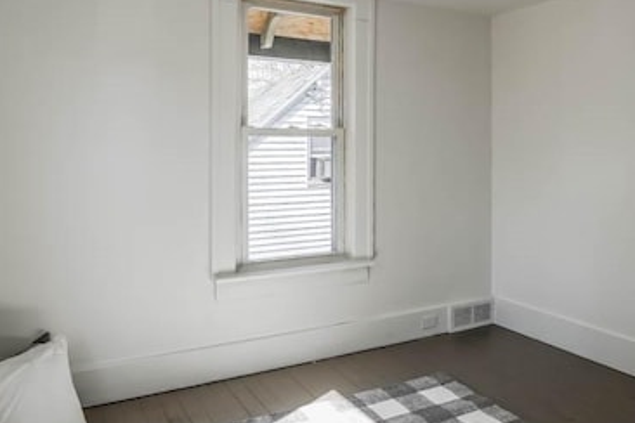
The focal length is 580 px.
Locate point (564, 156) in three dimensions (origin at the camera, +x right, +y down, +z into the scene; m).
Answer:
(1.69, -0.37, 3.82)

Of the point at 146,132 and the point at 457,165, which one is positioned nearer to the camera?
the point at 146,132

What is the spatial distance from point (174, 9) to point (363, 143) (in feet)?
4.63

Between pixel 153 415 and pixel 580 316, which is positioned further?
pixel 580 316

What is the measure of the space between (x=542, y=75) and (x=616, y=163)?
867 millimetres

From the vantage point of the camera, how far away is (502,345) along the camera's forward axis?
4.01 metres

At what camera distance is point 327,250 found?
401cm

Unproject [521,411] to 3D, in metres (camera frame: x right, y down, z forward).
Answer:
(1.09, 1.07, 3.02)

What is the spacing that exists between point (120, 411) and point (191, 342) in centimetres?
51

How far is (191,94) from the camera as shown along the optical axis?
342 cm

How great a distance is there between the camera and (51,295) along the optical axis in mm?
3195

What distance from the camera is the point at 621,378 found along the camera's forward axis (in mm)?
3368

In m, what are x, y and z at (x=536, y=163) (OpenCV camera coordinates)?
(1.58, -0.34, 4.04)

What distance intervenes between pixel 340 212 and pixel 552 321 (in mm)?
1676

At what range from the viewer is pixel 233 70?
3501 mm

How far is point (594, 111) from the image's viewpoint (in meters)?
3.58

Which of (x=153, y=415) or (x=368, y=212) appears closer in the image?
(x=153, y=415)

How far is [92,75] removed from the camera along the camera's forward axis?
3.20 metres

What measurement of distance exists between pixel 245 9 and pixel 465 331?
108 inches

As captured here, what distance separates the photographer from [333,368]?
3713mm

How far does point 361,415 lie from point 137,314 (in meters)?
1.36
